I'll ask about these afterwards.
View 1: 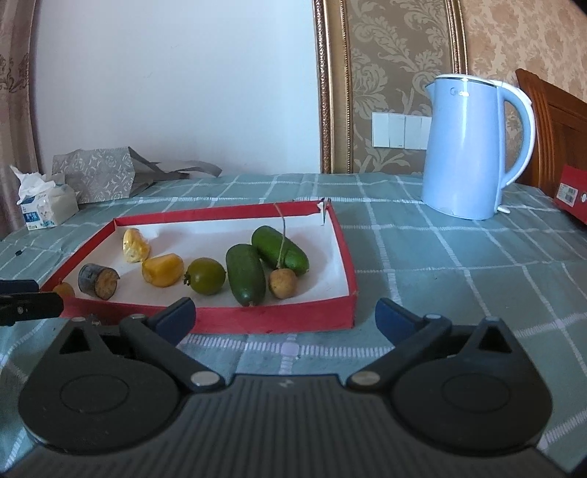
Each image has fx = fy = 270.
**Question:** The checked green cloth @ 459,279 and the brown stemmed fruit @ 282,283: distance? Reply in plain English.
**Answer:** It comes to 18.6cm.

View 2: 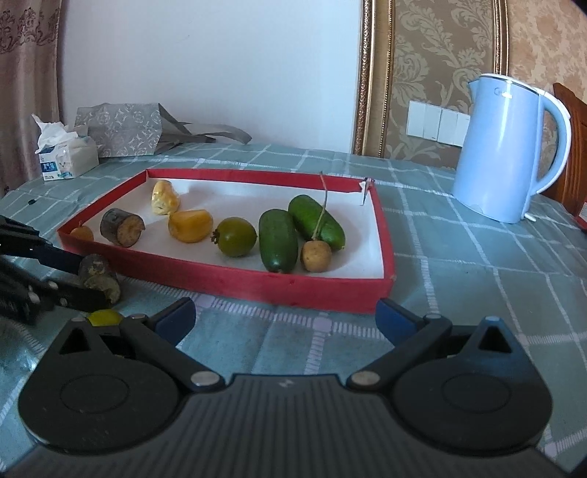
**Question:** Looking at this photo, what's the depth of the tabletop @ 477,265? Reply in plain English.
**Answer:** Close to 24.4cm.

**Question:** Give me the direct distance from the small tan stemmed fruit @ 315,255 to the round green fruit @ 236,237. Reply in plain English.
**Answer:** Close to 6.8cm.

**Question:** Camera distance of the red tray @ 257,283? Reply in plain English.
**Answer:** Around 18.1cm.

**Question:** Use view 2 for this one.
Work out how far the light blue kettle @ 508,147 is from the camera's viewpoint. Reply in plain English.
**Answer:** It's roughly 30.4cm from the lens.

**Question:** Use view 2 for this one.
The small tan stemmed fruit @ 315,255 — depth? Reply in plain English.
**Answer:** 21.6cm.

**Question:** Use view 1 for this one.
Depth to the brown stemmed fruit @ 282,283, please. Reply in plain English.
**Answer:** It's 22.8cm away.

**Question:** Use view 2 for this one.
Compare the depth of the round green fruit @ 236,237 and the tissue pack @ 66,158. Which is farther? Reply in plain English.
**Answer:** It would be the tissue pack.

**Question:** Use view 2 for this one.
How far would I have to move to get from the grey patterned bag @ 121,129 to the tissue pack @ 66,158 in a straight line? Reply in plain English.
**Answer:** I'd say 15.1cm.

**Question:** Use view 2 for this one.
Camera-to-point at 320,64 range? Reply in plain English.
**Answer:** It's 64.8cm away.

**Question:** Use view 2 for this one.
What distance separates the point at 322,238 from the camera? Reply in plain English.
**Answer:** The depth is 24.0cm.

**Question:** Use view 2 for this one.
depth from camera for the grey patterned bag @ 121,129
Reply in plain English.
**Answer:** It's 51.9cm away.

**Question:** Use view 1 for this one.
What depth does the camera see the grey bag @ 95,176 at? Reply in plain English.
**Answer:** 53.0cm or so.

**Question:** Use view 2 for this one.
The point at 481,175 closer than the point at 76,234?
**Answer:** no

